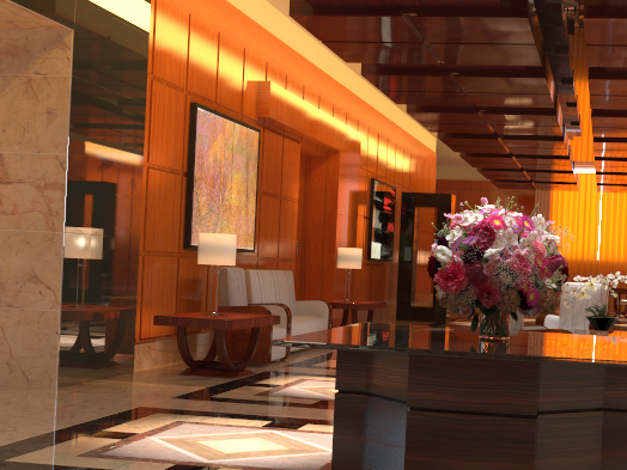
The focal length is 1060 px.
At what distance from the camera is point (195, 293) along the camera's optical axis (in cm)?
1107

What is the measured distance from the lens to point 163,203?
10.2 m

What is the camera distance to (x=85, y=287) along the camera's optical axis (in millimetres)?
8689

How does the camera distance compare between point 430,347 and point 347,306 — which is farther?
point 347,306

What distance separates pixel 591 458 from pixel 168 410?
3690mm

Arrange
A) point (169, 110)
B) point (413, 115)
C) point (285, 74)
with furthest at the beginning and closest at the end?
point (413, 115)
point (285, 74)
point (169, 110)

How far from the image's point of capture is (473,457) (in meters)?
4.14

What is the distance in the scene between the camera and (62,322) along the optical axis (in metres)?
8.36

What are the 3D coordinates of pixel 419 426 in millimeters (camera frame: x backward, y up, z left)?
(-4199, -766, -422)

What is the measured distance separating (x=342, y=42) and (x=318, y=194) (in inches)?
211

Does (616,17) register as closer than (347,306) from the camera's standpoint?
Yes

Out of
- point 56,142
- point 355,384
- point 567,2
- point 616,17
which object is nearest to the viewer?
point 355,384

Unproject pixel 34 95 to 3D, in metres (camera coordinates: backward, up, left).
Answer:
(-8.45, 1.07, 2.12)

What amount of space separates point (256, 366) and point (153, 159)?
226 cm

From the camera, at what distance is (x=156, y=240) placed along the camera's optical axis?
397 inches

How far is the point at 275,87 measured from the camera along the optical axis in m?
12.9

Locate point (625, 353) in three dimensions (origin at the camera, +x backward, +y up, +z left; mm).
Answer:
(-4234, -486, -1277)

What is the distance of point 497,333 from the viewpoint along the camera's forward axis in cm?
473

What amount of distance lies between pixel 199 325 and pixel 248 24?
4511mm

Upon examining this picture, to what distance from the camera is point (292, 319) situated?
12068 mm

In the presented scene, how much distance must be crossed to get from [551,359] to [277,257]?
983cm

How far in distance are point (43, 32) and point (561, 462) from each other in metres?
5.75

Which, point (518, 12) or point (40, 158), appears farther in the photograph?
point (518, 12)
